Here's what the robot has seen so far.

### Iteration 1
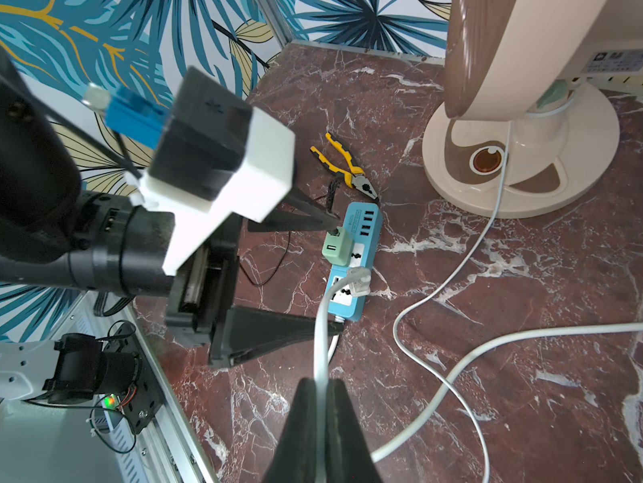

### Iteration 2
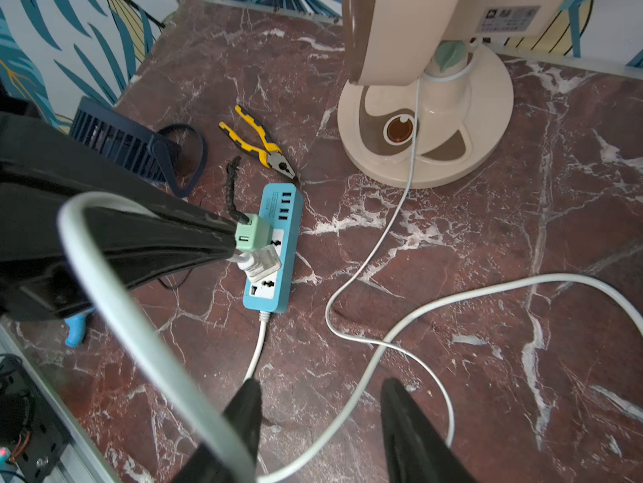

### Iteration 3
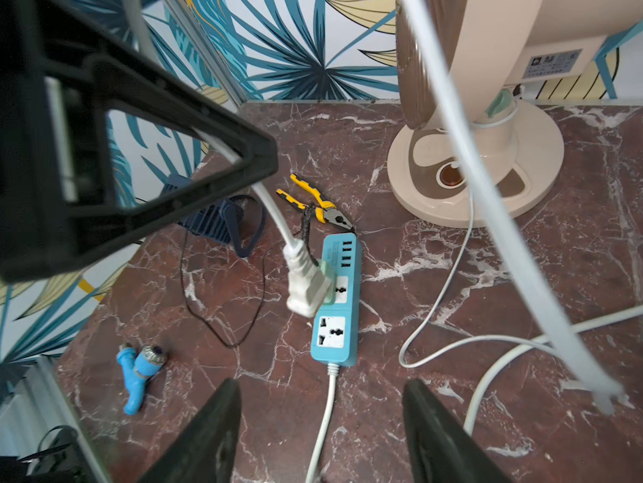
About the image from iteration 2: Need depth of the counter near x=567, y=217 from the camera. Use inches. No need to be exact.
Around 12 inches.
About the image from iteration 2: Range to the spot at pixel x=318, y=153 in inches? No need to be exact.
Around 16 inches.
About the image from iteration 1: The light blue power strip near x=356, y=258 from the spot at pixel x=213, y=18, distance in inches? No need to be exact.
Straight line: 25 inches.
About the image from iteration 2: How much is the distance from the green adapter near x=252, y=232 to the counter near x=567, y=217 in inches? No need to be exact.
About 14 inches.
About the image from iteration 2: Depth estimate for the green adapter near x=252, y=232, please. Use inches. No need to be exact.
It's about 12 inches away.
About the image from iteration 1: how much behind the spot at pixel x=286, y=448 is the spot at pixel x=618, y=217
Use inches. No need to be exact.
Depth difference is 9 inches.
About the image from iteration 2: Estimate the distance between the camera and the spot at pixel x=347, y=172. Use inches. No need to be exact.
Approximately 15 inches.
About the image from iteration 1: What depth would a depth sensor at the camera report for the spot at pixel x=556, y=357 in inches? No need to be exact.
11 inches from the camera.
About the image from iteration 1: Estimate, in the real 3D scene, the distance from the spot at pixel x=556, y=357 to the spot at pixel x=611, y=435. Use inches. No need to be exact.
3 inches
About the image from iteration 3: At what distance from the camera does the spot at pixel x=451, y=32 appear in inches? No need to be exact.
7 inches or so.
